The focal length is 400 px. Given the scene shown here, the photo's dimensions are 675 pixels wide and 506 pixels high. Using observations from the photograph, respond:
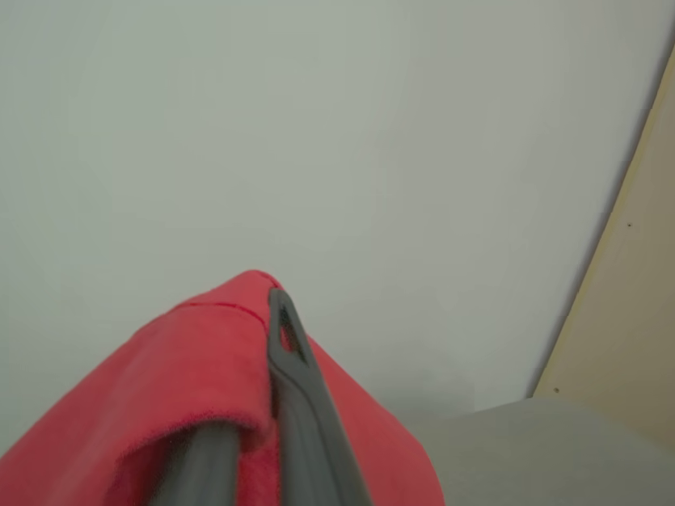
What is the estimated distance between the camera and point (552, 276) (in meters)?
0.97

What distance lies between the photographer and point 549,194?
2.869ft

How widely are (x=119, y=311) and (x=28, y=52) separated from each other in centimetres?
31.4

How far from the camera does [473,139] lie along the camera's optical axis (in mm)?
718

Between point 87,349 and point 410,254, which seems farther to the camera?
point 410,254

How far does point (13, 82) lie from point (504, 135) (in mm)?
735

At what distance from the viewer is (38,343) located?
436 millimetres

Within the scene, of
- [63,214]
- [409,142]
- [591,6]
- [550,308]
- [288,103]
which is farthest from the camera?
[550,308]

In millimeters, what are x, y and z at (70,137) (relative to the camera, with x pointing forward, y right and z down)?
(407, -300, -133)

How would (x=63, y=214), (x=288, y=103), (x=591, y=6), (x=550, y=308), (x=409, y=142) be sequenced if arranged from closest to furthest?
(x=63, y=214), (x=288, y=103), (x=409, y=142), (x=591, y=6), (x=550, y=308)

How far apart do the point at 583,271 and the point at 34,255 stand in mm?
1117

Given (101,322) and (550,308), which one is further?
(550,308)

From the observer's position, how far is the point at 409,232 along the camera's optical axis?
2.309ft

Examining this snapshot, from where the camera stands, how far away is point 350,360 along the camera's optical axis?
2.361 ft

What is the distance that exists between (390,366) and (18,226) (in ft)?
2.14

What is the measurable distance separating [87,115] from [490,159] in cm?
64.1

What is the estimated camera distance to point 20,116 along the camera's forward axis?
376mm

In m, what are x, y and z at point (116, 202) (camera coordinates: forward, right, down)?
(0.449, -0.270, -0.064)

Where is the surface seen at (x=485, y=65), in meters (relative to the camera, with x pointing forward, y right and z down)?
(0.689, 0.231, -0.299)

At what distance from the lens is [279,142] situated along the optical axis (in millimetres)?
541

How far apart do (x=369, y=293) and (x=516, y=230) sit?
350mm

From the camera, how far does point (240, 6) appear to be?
0.47 meters

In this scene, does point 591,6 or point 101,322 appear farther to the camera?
point 591,6
